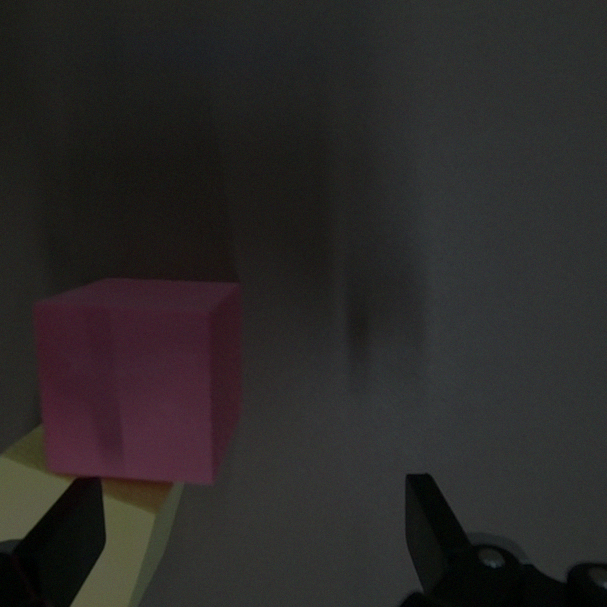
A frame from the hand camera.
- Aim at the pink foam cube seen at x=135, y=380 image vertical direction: Up
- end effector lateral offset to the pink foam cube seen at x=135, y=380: Left 4 cm
